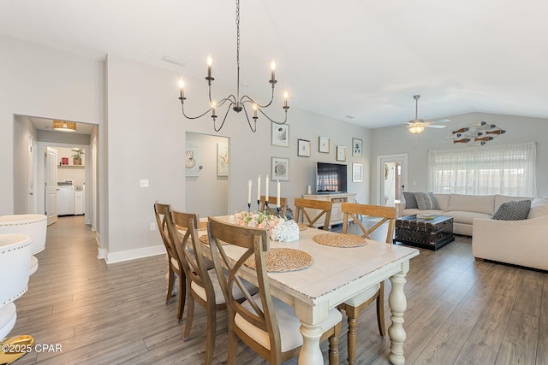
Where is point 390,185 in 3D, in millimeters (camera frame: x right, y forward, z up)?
(3790, 8062, -84)

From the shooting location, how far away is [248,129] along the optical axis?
15.8ft

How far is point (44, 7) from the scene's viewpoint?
2.41 metres

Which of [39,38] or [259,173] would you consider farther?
[259,173]

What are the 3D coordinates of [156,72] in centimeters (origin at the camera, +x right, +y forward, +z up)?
(-177, 371, 166)

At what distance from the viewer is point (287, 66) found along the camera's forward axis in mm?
3574

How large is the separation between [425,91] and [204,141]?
173 inches

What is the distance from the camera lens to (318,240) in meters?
1.83

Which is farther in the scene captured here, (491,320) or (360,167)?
(360,167)

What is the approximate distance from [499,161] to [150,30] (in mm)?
7232

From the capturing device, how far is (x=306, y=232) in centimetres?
215

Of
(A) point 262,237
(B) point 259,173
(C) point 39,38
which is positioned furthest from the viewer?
(B) point 259,173

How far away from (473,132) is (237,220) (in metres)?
6.67

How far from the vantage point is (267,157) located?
16.9ft

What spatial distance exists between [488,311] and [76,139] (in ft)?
25.0

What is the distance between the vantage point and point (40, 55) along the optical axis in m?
3.14

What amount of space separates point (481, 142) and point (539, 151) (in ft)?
3.23

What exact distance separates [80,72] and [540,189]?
28.1 ft

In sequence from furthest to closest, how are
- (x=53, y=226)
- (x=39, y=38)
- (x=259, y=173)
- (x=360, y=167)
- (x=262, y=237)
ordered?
1. (x=360, y=167)
2. (x=53, y=226)
3. (x=259, y=173)
4. (x=39, y=38)
5. (x=262, y=237)

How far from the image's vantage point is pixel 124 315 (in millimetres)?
2109

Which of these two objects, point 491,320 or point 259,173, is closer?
point 491,320

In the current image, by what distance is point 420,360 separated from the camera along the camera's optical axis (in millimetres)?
1603

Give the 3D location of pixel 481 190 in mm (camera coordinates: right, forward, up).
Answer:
(4923, 5852, -183)
